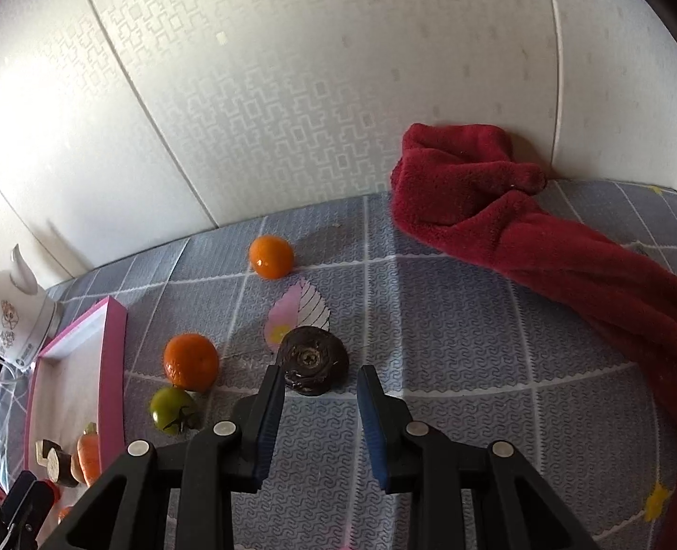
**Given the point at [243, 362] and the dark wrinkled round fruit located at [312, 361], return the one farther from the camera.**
point at [243, 362]

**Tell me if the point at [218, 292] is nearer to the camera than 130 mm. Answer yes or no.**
no

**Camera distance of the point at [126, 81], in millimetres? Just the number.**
175

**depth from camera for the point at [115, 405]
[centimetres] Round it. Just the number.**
17

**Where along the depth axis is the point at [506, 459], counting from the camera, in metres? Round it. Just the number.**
0.06

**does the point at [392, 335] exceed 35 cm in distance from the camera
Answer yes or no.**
no

